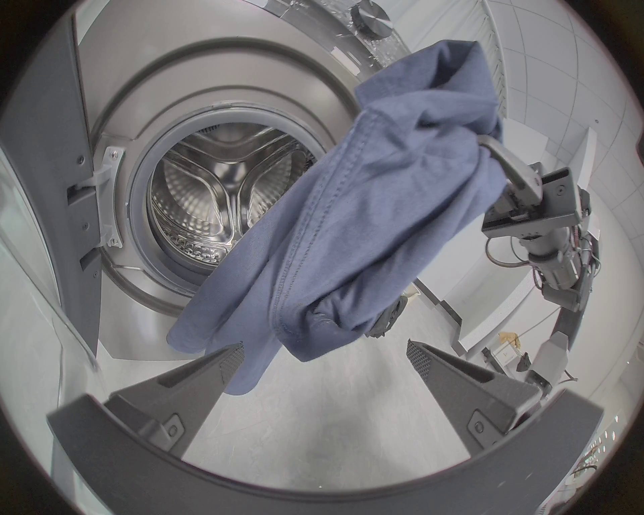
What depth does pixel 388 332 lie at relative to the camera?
1047mm

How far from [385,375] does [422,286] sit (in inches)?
72.47

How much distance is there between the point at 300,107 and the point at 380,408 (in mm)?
948

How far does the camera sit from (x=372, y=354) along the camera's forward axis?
0.815 m

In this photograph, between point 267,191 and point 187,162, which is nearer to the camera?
point 187,162

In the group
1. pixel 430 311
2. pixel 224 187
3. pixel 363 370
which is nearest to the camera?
pixel 224 187

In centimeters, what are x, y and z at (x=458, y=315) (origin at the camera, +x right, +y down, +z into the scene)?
(194.5, 83.3, 200.1)

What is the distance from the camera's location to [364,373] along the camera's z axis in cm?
69.1

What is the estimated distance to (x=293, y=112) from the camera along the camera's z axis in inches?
6.72

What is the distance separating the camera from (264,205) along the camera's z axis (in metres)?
0.538

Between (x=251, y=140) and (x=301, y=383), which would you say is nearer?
(x=251, y=140)

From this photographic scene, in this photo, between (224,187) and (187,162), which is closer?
(187,162)

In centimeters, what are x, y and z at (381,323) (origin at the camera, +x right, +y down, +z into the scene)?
(24.2, 27.0, 66.2)

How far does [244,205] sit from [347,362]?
0.752 m

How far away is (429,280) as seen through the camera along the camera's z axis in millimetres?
2197

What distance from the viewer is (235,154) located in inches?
15.08

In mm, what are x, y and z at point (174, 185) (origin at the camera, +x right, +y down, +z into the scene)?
(-387, -187, 354)

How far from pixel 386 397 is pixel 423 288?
1.947m

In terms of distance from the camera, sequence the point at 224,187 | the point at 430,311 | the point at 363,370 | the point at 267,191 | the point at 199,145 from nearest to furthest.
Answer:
the point at 199,145 → the point at 224,187 → the point at 267,191 → the point at 363,370 → the point at 430,311

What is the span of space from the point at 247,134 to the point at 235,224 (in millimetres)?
278

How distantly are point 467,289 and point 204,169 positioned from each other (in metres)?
2.874

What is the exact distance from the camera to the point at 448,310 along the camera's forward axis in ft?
6.961

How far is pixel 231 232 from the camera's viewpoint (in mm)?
538
